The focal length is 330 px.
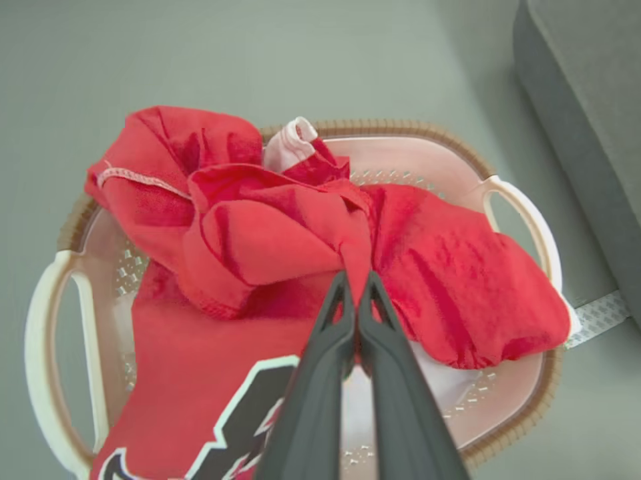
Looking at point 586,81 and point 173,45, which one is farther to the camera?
point 173,45

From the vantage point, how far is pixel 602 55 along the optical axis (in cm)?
30.3

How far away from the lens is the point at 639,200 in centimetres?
29.7

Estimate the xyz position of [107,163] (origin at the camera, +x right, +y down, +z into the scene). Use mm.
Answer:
(-112, -40, 181)

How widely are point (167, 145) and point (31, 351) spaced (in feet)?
0.417

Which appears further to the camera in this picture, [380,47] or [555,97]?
[380,47]

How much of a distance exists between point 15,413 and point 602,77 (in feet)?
2.100

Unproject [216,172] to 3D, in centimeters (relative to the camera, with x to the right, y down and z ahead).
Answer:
(-5.1, -3.3, 16.7)

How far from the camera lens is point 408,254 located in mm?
212

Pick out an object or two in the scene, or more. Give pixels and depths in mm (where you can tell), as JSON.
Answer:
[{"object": "oval white basket", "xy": [522, 213]}, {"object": "grey patterned strip", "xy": [599, 312], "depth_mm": 392}]

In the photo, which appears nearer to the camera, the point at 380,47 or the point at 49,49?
the point at 49,49

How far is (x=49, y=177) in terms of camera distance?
350 mm

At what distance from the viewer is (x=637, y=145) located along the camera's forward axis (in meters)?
0.289

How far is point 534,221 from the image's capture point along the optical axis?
7.72 inches

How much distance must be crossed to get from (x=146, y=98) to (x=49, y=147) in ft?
0.374

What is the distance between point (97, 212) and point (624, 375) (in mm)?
608

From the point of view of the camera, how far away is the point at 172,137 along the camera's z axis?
0.649 feet

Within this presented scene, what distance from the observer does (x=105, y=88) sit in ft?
1.289
